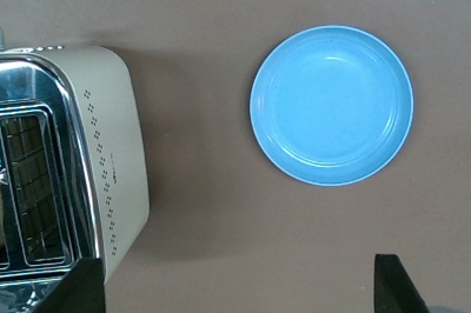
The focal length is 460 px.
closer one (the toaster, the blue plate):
the toaster
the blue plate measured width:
200 millimeters
